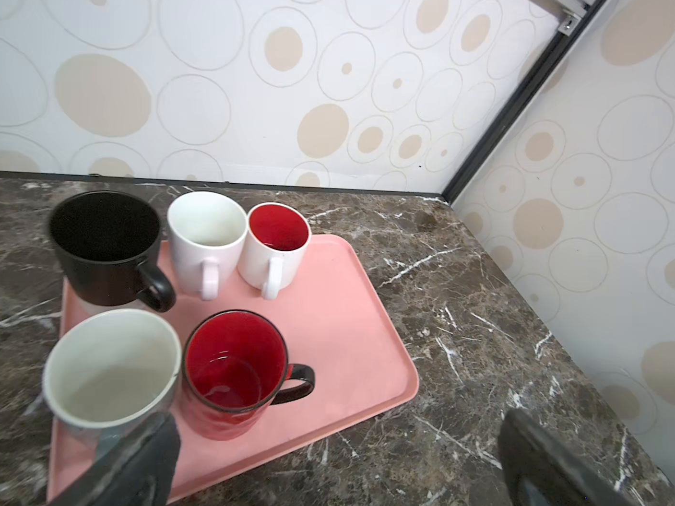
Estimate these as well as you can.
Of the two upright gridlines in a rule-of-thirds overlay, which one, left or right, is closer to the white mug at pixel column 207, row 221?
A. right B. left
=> B.
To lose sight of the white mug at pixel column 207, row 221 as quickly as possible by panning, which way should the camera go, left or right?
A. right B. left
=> A.
